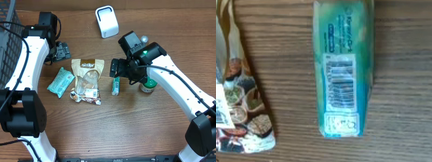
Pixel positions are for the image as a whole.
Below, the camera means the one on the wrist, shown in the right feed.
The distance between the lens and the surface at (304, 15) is 227 millimetres.
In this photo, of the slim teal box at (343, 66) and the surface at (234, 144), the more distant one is the surface at (234, 144).
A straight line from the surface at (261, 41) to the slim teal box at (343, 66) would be 91 millimetres long.
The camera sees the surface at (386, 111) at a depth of 237 millimetres.
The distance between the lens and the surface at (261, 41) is 246 millimetres.
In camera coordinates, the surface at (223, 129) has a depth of 266 millimetres.
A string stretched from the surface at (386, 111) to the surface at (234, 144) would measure 113 millimetres.
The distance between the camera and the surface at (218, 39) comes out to 224 millimetres.
